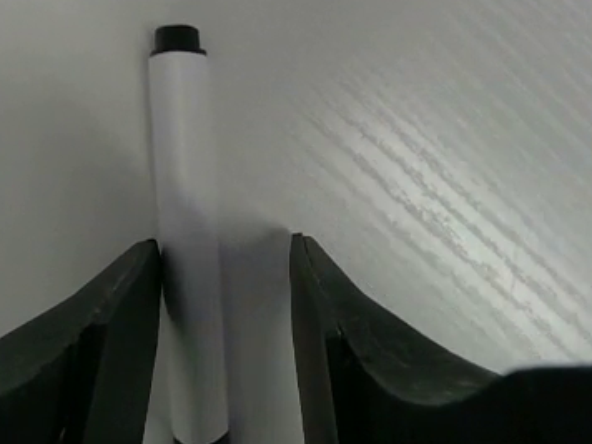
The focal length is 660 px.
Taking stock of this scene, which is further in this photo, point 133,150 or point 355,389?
point 133,150

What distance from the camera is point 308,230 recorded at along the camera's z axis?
152 mm

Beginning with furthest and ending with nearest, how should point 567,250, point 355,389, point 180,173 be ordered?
point 567,250 > point 180,173 > point 355,389

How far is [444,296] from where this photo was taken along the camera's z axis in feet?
0.519

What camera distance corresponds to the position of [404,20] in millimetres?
151

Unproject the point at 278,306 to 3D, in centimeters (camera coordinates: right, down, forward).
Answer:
(-0.4, 1.9, 15.3)

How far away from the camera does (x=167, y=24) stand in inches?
5.66

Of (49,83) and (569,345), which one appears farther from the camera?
(569,345)

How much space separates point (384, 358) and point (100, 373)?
0.038m

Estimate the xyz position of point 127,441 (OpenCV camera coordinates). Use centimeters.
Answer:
(-2.8, 3.6, 11.1)

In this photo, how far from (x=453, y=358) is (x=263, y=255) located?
0.240ft

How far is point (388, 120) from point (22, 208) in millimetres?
85

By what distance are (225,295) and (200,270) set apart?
1.2 cm

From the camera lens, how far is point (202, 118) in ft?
0.467

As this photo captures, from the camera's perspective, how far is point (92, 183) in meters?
0.145

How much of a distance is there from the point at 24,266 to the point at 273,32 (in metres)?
0.077

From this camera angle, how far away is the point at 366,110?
0.498ft

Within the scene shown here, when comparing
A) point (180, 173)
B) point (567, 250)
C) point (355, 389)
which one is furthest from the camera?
point (567, 250)

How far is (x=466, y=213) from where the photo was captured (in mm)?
157

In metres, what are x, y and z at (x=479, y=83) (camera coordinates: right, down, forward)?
(0.043, -0.032, 0.155)

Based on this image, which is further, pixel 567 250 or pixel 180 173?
pixel 567 250

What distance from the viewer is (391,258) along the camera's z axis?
156 mm

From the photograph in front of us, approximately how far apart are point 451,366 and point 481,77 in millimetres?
95
